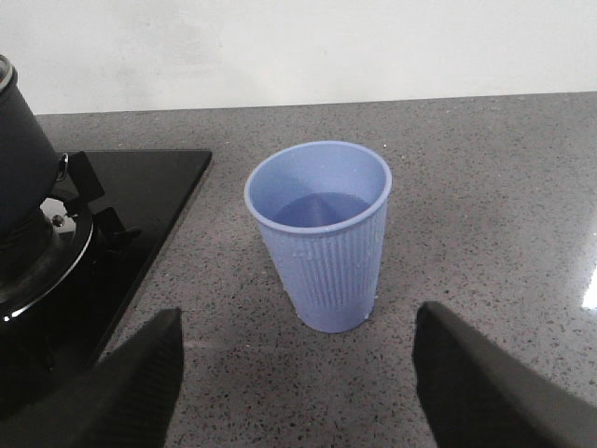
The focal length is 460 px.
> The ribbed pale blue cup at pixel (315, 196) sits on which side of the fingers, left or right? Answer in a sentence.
The ribbed pale blue cup at pixel (315, 196) is positioned to the gripper's right.
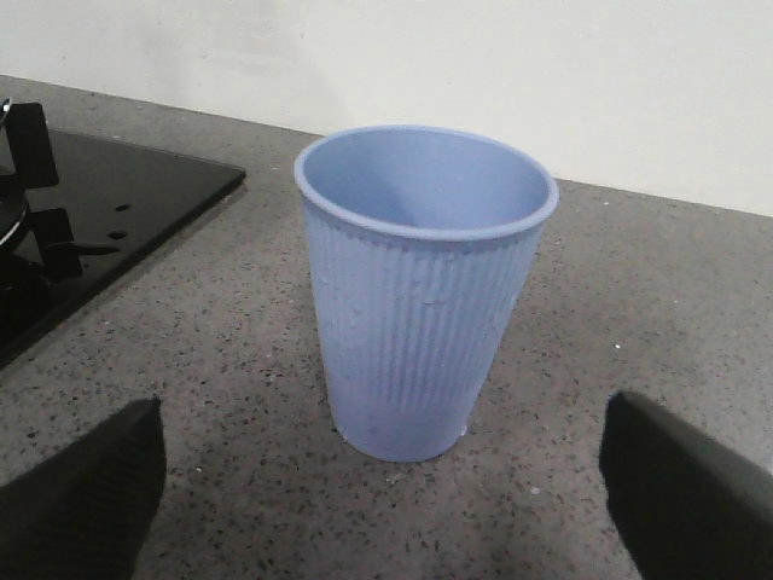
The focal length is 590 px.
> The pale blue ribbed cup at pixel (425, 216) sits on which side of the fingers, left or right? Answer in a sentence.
The pale blue ribbed cup at pixel (425, 216) is positioned to the gripper's right.
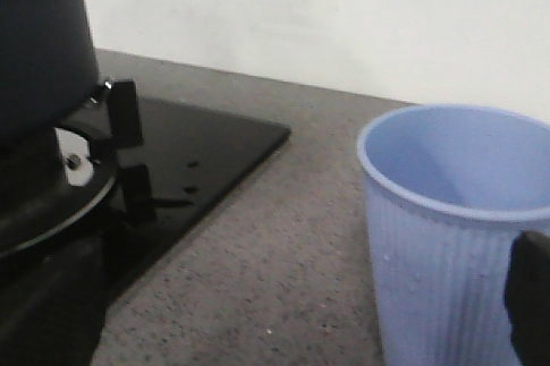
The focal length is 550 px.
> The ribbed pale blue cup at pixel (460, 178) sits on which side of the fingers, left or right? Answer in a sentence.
The ribbed pale blue cup at pixel (460, 178) is positioned to the gripper's right.
